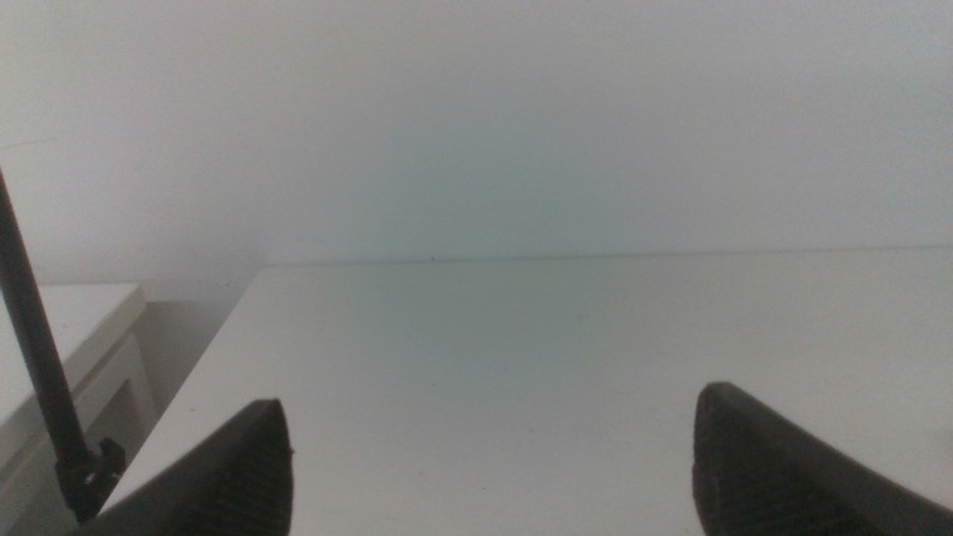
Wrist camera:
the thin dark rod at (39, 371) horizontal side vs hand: Left
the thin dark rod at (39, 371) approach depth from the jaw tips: 11 in
